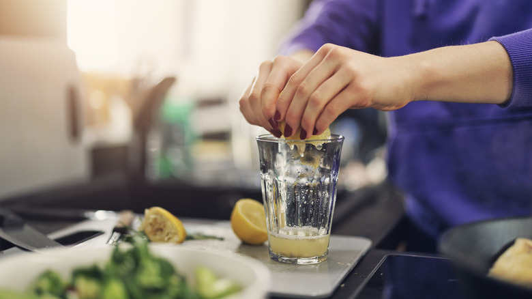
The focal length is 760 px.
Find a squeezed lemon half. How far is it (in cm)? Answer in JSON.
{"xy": [300, 142], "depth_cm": 74.9}
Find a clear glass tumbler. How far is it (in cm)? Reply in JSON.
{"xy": [299, 196], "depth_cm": 77.5}
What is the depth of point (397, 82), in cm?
73.5
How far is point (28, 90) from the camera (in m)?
0.994
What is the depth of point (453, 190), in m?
1.046
